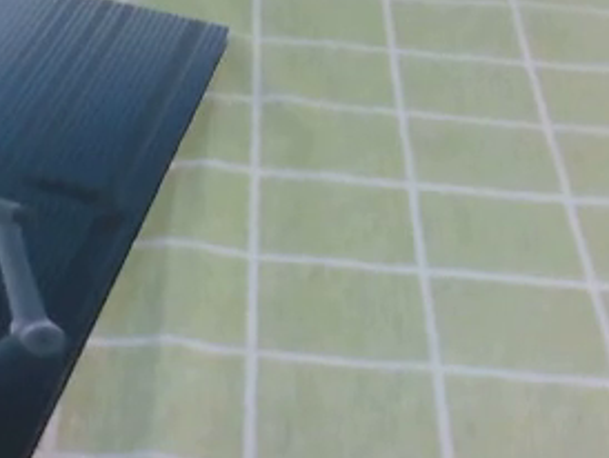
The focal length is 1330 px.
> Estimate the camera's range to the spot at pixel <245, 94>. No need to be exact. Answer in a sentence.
Along the camera's viewing axis, the spot at pixel <245, 94> is 44 cm out.
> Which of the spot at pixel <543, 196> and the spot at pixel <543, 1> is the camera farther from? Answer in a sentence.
Depth comparison of the spot at pixel <543, 196> and the spot at pixel <543, 1>: the farther is the spot at pixel <543, 1>.
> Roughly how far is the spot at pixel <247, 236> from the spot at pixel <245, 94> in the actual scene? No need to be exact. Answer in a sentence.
The distance of the spot at pixel <247, 236> from the spot at pixel <245, 94> is about 7 cm.
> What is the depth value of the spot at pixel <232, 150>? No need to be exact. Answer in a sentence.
The camera sees the spot at pixel <232, 150> at a depth of 41 cm.
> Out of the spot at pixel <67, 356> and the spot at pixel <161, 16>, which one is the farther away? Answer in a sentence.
Of the pair the spot at pixel <67, 356> and the spot at pixel <161, 16>, the one farther out is the spot at pixel <161, 16>.
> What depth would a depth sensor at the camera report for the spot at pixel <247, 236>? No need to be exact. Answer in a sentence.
The z-distance from the camera to the spot at pixel <247, 236> is 38 cm.
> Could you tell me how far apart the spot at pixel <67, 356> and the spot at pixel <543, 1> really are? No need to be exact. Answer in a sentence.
The estimated distance from the spot at pixel <543, 1> to the spot at pixel <67, 356> is 27 cm.
